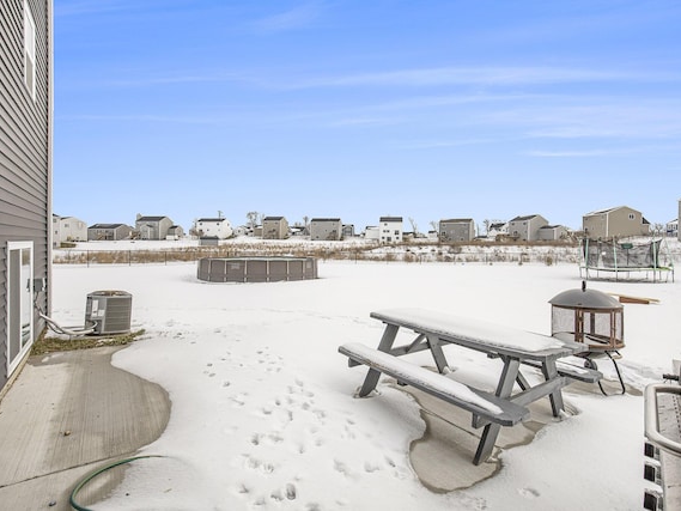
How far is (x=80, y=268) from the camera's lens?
20850mm

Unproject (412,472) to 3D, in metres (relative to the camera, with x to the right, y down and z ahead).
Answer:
(0.51, 1.53, 3.01)

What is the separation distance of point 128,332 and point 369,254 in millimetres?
29422

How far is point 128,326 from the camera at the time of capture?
705 cm

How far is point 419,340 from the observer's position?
16.3 feet

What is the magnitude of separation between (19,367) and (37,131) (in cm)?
372

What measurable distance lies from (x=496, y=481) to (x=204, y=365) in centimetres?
352

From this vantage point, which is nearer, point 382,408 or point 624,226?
point 382,408

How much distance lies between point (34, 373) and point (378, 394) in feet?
13.4

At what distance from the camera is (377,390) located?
4433 millimetres

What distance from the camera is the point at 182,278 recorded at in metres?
16.9

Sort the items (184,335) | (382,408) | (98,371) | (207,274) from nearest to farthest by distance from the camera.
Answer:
(382,408)
(98,371)
(184,335)
(207,274)

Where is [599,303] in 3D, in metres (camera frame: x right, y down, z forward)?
(2.83, 0.52, 4.65)

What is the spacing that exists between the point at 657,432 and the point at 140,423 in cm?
371

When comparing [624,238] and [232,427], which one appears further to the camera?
[624,238]

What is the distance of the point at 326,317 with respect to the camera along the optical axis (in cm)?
836

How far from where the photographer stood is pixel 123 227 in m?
74.4

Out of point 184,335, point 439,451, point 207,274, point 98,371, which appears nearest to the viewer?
point 439,451

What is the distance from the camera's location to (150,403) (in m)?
4.10

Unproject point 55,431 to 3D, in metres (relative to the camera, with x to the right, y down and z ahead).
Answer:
(-2.36, 1.46, 3.54)

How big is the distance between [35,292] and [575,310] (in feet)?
24.2

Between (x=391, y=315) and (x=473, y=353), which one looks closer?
(x=391, y=315)

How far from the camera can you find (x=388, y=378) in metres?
4.84
